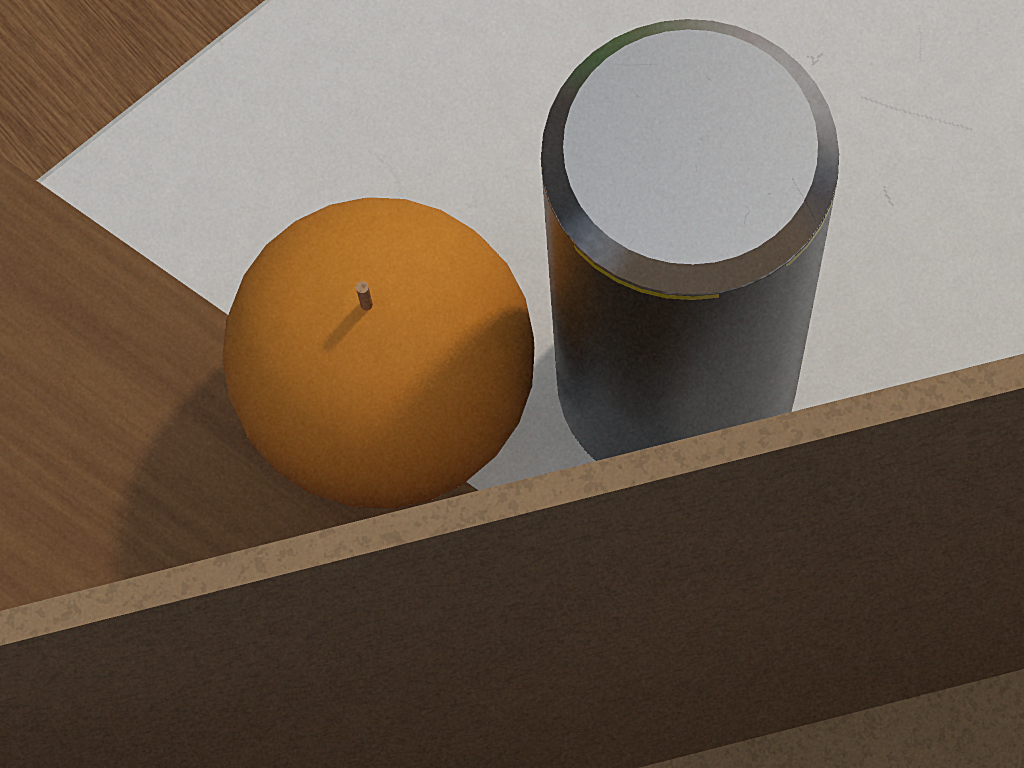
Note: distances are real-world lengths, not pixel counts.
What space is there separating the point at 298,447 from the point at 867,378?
0.436 feet

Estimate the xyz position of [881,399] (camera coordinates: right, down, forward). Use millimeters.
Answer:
(51, 2, 376)

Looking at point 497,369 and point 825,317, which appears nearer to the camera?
point 497,369

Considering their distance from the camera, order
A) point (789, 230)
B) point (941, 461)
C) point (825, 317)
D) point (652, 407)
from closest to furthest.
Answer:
point (941, 461) → point (789, 230) → point (652, 407) → point (825, 317)

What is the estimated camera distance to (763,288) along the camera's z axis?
0.48m

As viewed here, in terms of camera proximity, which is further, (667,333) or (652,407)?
(652,407)

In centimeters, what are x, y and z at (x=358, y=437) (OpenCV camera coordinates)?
(-3.1, 1.1, 55.5)

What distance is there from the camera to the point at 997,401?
379 mm

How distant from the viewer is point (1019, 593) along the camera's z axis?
50.7cm

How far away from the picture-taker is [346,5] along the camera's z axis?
643 millimetres

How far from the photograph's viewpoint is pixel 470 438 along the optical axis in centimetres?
56.2

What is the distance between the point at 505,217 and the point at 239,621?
0.816 ft

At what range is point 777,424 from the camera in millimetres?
376

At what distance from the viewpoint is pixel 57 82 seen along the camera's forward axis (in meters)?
1.30

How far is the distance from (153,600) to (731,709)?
19.9 cm

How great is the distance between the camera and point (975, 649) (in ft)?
1.80
